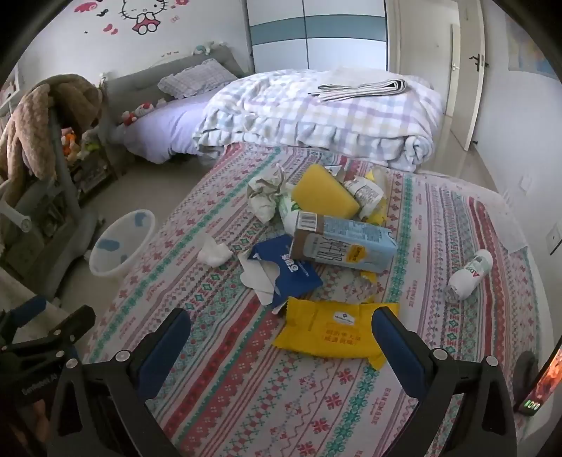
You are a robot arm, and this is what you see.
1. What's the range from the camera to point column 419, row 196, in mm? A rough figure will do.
351 millimeters
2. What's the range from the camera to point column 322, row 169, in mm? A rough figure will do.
270 millimeters
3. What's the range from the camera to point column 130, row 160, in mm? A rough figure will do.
1410 millimeters
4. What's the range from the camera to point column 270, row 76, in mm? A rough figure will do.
523 millimeters
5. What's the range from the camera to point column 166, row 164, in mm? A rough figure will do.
1276 millimeters
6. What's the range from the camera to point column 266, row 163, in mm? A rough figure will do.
461 millimeters
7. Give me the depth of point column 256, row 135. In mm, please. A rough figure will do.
496 millimeters
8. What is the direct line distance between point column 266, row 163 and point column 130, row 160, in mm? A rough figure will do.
1681 millimeters
